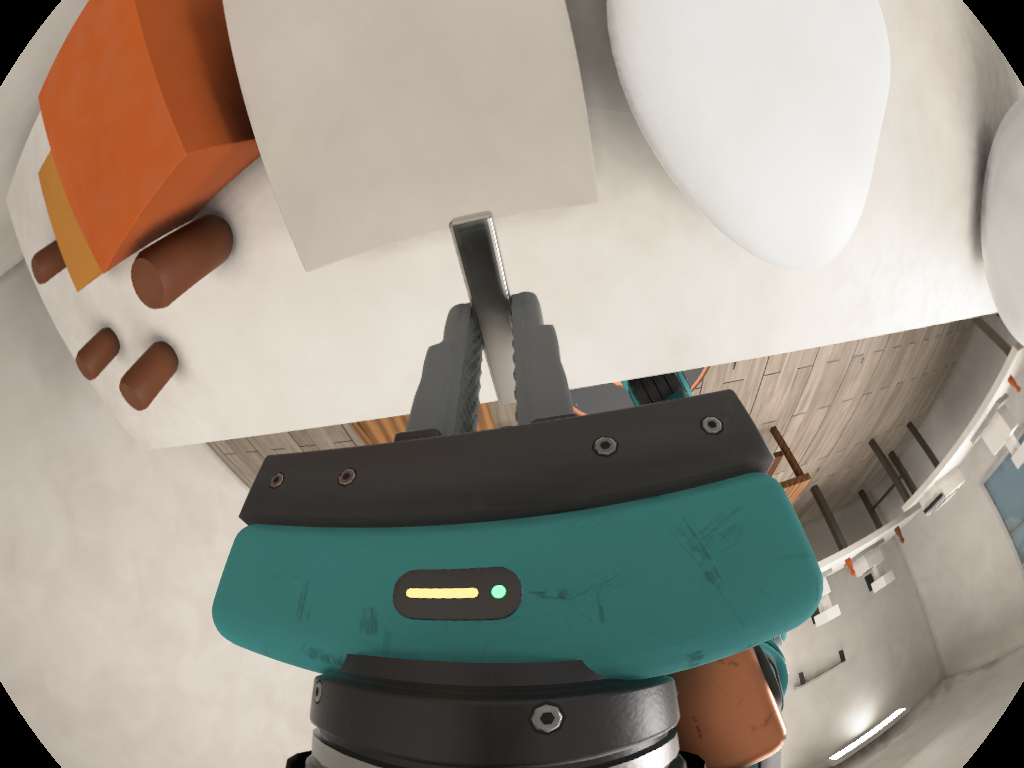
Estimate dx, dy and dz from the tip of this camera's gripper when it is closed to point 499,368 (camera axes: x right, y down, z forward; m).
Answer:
(0.001, 0.021, 0.007)

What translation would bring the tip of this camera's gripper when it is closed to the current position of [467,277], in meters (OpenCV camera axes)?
(-0.010, -0.012, -0.021)

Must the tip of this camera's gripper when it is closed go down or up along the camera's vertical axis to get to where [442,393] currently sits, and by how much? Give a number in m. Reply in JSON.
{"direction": "down", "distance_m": 0.031}

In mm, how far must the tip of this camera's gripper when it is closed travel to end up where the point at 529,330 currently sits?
37

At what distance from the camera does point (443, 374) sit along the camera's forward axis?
107 mm

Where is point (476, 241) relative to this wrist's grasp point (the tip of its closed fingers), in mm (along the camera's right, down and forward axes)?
(-6, -23, -30)

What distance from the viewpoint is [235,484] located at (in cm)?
217.8

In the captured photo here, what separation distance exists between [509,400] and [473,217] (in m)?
0.09

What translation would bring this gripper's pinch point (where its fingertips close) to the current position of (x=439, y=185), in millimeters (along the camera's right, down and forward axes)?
(-52, -134, 106)

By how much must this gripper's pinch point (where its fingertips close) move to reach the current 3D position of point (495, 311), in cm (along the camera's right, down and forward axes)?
(0.0, -0.1, -1.1)

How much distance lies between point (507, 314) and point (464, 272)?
0.02 m

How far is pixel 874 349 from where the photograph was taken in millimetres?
1541

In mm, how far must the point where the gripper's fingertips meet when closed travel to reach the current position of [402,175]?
191

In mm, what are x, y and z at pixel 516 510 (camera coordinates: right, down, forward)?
(1, 20, 54)

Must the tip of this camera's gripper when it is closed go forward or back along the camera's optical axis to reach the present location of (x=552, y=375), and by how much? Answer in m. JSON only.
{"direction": "back", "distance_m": 0.053}

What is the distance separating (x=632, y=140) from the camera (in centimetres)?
32.3

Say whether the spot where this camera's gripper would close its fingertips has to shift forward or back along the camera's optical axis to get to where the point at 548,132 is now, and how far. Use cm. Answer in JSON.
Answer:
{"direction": "forward", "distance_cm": 8.0}

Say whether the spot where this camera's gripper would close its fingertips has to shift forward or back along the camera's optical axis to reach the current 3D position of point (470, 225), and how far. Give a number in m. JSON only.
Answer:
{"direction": "back", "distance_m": 0.034}

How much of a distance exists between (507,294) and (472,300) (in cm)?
1.4

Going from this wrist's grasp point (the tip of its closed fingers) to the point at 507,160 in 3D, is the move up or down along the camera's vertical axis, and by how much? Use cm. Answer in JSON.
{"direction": "up", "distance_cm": 14.9}
